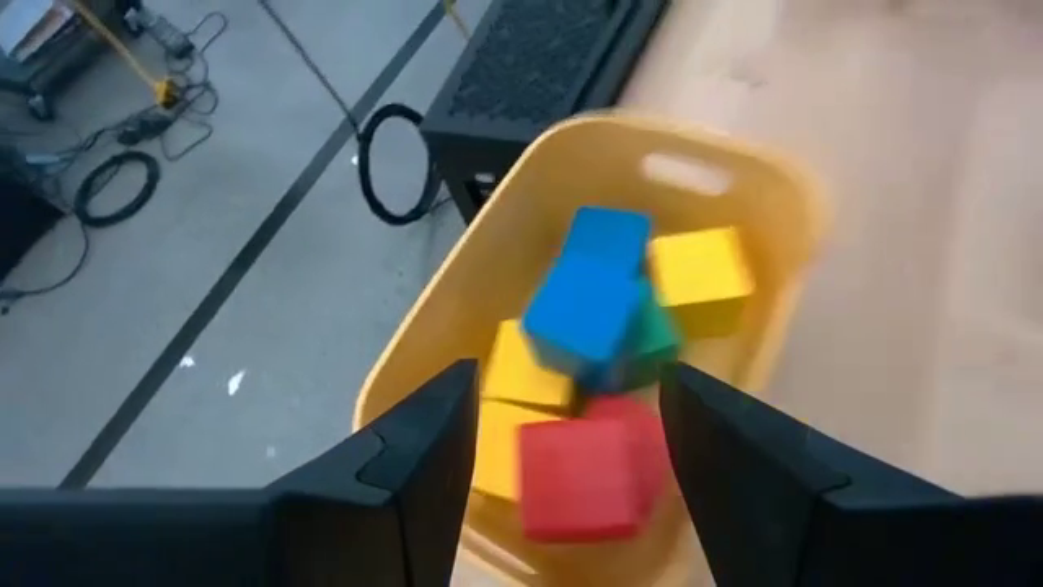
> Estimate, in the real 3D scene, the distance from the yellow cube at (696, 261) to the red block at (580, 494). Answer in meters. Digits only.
0.095
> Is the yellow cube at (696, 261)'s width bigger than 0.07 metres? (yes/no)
no
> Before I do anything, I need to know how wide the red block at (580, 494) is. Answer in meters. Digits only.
0.029
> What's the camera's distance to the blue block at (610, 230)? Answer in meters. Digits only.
0.197
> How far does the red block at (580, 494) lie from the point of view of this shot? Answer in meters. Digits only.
0.129
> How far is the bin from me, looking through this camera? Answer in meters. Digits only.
0.201
